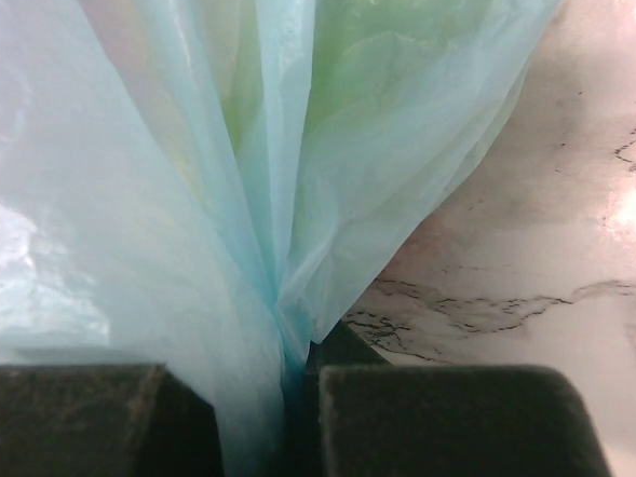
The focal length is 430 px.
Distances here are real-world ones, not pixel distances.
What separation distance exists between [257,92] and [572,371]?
12.1 centimetres

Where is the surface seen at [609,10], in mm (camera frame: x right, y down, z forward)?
(63, -49, 91)

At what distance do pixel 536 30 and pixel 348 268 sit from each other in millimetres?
76

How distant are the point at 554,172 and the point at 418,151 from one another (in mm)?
34

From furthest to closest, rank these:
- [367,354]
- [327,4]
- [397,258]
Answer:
[397,258]
[327,4]
[367,354]

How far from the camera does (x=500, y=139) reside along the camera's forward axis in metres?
0.11

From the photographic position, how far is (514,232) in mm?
115

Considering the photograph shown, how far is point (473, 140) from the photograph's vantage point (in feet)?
0.37

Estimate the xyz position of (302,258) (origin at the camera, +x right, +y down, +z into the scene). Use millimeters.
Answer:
(-4, 5, 116)

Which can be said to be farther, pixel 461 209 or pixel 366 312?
pixel 366 312

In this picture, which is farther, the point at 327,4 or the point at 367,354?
the point at 327,4

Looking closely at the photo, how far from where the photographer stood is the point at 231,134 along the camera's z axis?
0.445ft

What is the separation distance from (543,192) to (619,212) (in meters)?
0.02

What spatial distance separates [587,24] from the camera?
94 mm

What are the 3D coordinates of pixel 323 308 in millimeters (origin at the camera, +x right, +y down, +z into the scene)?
(1, 19, 118)

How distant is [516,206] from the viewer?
0.11 metres

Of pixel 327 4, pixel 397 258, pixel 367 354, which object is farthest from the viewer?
pixel 397 258

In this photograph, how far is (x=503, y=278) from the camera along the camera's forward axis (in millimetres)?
120

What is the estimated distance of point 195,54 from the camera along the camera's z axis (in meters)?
0.14

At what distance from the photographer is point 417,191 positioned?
4.78 inches

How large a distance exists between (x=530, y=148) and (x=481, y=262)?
34 mm

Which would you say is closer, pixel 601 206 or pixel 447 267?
pixel 601 206

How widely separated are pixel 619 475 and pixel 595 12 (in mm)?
122
